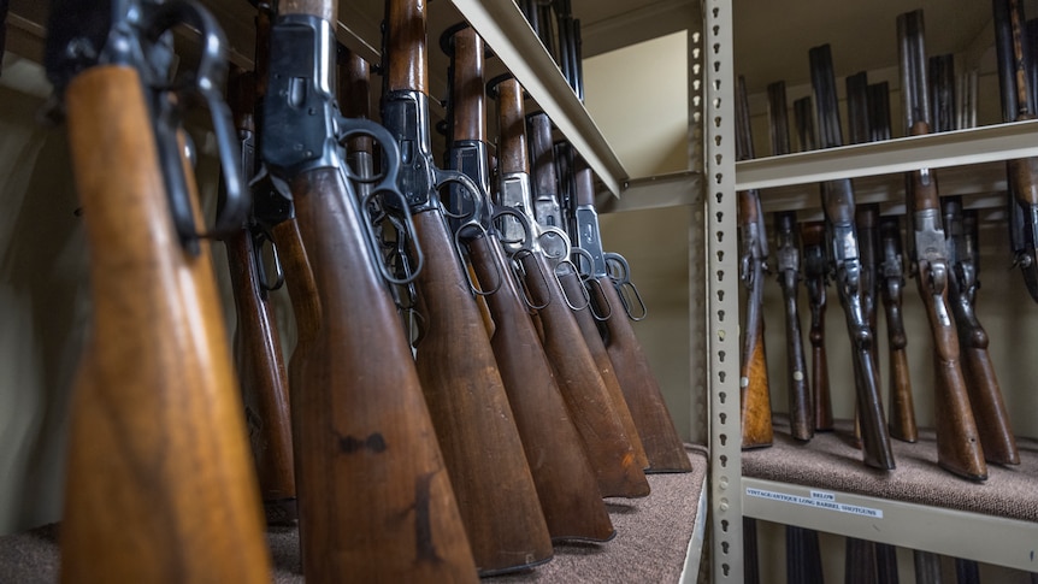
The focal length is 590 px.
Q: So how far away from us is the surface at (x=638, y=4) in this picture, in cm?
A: 99.3 cm
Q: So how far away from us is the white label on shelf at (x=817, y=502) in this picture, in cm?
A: 78.7 cm
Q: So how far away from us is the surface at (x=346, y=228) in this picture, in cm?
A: 38.4 cm
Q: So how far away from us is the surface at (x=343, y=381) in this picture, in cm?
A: 36.3 cm
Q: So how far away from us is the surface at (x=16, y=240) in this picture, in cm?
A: 50.3 cm
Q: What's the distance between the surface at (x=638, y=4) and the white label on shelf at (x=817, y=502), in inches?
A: 31.9 in
